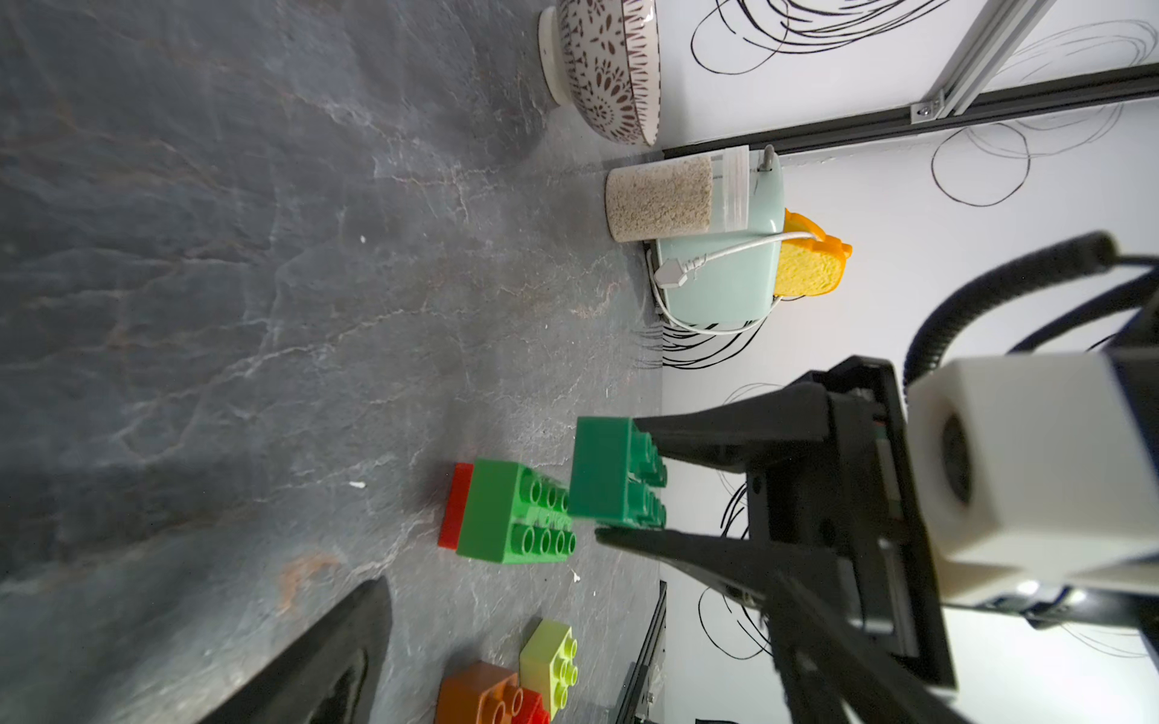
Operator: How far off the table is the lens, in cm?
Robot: 11
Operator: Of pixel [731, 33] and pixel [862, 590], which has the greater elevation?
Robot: pixel [862, 590]
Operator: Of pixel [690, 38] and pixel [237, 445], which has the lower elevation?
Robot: pixel [237, 445]
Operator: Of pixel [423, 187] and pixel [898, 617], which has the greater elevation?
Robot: pixel [898, 617]
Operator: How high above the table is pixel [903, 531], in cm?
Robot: 16
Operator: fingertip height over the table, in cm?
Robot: 7
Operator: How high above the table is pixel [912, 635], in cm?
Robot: 16
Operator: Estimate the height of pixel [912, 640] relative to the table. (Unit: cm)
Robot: 16
